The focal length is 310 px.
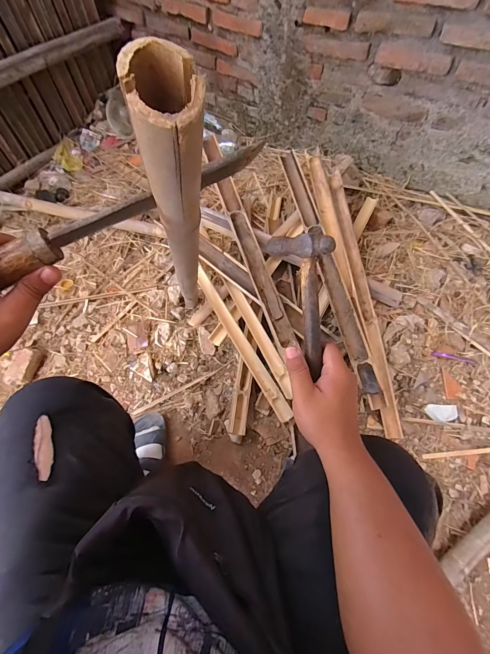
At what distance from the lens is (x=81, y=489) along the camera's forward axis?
40.7 cm

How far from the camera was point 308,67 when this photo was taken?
1121 mm

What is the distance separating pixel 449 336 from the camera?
0.880m

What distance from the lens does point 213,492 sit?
395 millimetres

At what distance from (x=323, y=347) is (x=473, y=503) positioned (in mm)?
717

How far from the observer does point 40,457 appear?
38.0cm

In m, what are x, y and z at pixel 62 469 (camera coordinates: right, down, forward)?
(-0.227, 0.177, 0.387)

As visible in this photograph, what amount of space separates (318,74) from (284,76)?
0.424 ft

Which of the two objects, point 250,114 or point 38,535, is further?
point 250,114

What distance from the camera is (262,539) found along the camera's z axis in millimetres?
377

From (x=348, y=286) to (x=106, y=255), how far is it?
0.802 metres

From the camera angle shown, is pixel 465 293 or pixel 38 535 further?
pixel 465 293

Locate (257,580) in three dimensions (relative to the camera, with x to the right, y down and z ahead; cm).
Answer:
(1.3, 27.3, 33.5)

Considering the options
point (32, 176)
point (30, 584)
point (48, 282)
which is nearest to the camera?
point (48, 282)

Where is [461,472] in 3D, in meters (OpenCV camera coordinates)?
(0.536, 0.359, 0.773)

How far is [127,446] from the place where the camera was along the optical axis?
49.4cm

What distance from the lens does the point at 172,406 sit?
83.5 centimetres

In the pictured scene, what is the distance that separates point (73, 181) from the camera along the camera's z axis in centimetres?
128.4

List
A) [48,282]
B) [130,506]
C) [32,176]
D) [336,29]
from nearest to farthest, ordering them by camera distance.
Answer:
[48,282] → [130,506] → [336,29] → [32,176]

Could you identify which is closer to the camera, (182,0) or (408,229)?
(408,229)

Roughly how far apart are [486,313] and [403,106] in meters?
0.761

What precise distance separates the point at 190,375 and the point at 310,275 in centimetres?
60.2

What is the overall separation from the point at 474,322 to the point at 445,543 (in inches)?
22.44
